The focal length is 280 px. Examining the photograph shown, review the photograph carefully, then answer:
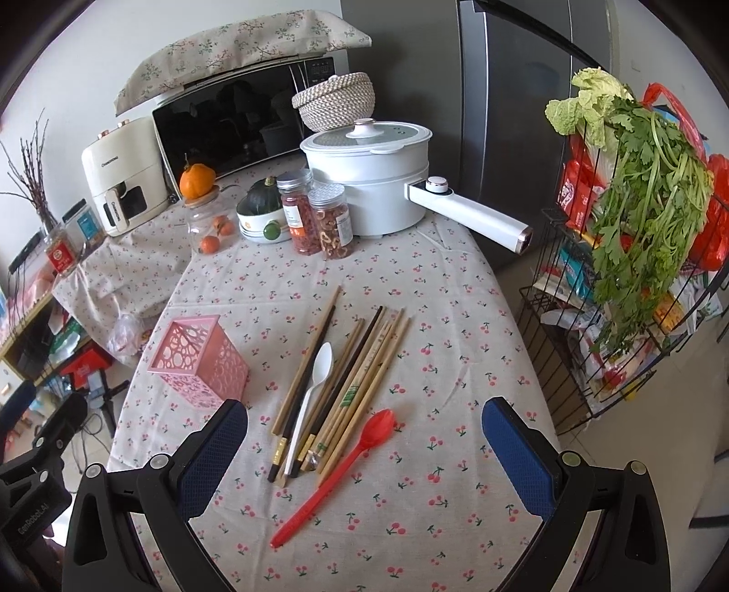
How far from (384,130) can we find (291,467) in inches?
21.14

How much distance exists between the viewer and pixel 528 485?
2.57 inches

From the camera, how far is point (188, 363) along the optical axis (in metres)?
0.294

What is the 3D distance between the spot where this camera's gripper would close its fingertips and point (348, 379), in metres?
0.189

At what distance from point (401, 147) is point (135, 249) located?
2.284 feet

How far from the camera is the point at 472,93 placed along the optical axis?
40.6 centimetres

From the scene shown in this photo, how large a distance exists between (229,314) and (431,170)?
0.597 metres

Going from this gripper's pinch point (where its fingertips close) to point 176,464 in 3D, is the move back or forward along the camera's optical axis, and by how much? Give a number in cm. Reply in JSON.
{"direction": "back", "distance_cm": 6.8}

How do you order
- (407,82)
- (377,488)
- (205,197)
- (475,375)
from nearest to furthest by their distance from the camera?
(377,488), (475,375), (205,197), (407,82)

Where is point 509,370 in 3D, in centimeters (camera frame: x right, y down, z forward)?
(16.6, 5.8, 29.5)

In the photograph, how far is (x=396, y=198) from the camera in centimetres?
42.6

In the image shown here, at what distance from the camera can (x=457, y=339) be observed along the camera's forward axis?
13.34 inches

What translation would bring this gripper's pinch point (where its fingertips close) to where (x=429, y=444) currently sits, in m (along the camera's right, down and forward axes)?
(0.061, 0.087, 0.129)

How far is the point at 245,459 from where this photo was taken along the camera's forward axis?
0.854 feet

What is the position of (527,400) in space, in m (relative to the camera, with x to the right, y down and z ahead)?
(0.179, 0.088, 0.268)

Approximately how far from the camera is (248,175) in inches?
23.90

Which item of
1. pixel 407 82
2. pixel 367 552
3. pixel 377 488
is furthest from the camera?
pixel 407 82

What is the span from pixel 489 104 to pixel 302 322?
21.60 inches

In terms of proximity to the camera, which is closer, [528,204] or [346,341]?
[346,341]

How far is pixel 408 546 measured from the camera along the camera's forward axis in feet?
0.616

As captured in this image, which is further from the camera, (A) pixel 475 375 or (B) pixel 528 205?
(B) pixel 528 205

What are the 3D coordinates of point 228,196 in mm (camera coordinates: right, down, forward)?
(-301, -271, 513)

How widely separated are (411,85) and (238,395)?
2.541 feet

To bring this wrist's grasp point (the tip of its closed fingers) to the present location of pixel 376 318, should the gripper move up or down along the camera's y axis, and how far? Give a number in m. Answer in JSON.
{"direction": "up", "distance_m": 0.040}

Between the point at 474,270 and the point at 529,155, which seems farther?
the point at 529,155

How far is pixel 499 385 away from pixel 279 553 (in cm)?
29.2

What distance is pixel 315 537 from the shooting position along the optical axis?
7.94 inches
